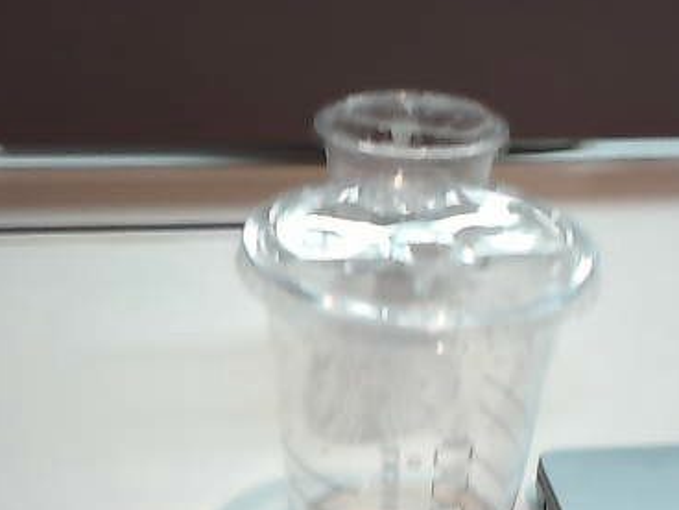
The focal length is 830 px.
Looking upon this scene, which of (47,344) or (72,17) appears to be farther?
(72,17)

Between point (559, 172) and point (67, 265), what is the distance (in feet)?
1.41

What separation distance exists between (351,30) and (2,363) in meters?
0.39

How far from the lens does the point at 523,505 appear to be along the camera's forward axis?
1.141 ft

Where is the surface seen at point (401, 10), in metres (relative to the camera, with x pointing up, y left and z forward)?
(0.196, -0.050, 0.694)

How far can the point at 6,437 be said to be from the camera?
1.274 feet

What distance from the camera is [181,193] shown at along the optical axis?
0.69 m

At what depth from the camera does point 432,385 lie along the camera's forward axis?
199 millimetres

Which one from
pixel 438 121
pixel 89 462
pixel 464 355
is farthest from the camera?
pixel 438 121

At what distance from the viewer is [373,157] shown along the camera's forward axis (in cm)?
39.8

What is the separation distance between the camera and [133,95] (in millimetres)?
708

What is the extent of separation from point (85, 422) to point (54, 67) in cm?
38.3

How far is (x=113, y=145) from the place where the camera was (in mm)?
729

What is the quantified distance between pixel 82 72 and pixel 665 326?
48.5cm

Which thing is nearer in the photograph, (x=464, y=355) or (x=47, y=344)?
(x=464, y=355)

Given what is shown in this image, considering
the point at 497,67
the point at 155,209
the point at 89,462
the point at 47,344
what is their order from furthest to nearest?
the point at 497,67 > the point at 155,209 > the point at 47,344 > the point at 89,462

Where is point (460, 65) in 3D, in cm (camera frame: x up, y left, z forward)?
(15.9, -10.2, 72.1)

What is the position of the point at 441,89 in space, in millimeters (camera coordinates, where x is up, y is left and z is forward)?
(141, -88, 730)

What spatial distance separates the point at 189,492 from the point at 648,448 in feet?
0.65

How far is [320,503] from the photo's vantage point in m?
0.23

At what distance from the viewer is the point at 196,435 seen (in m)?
0.39

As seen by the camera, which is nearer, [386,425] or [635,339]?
[386,425]

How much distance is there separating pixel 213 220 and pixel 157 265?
0.281ft
